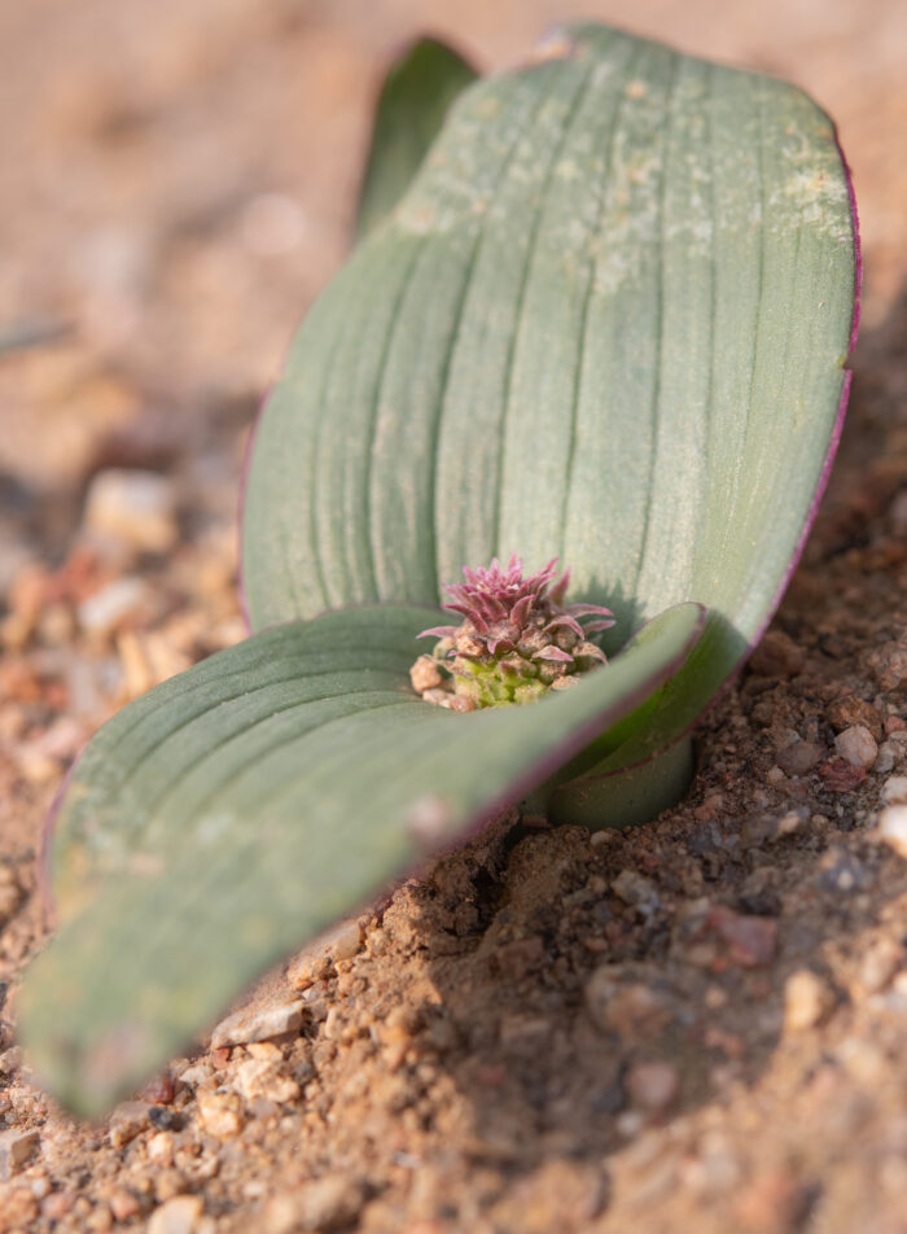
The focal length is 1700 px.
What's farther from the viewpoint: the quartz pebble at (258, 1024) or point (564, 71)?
point (564, 71)

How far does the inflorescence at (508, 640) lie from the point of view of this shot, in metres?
0.160

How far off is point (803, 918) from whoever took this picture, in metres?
0.148

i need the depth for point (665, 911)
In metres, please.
0.154

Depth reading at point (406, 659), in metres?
0.171

